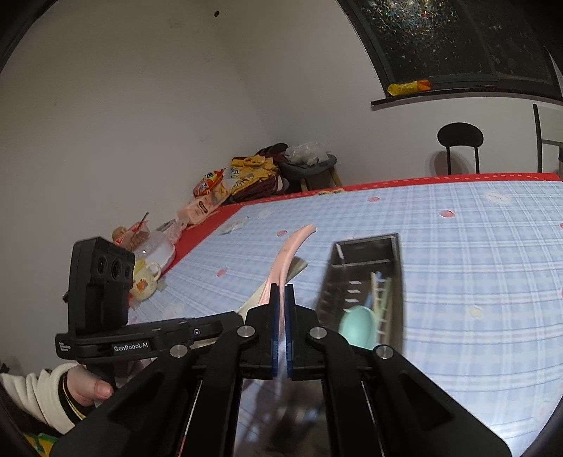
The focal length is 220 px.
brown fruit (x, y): No brown fruit in view
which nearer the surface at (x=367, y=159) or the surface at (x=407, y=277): The surface at (x=407, y=277)
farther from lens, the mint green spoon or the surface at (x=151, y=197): The surface at (x=151, y=197)
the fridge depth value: Fridge not found
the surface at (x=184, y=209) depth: 35.1 in
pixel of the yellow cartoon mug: (x=146, y=281)
